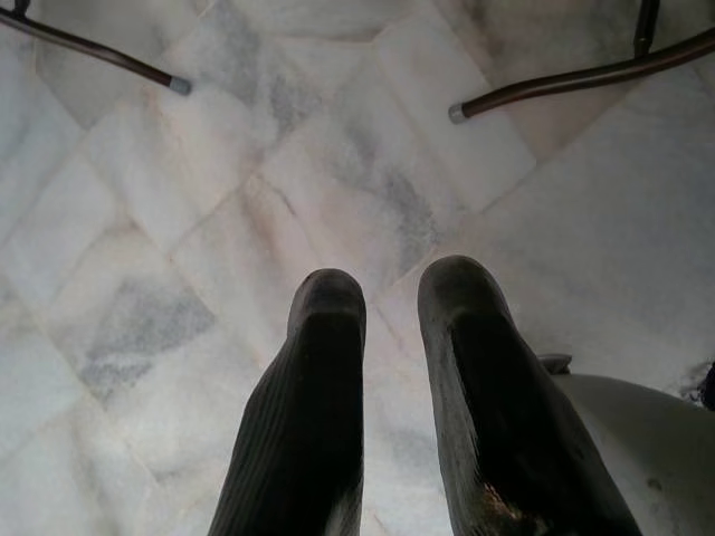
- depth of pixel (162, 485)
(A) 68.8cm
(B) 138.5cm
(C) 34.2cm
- (A) 68.8cm
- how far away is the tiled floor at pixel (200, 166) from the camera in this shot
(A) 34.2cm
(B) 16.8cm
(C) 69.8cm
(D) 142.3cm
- (C) 69.8cm
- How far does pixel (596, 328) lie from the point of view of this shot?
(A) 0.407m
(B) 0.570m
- (B) 0.570m
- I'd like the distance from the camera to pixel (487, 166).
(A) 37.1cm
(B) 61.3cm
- (B) 61.3cm
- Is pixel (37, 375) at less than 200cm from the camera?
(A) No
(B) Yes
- (B) Yes
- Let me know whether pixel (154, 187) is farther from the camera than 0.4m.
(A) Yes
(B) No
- (A) Yes
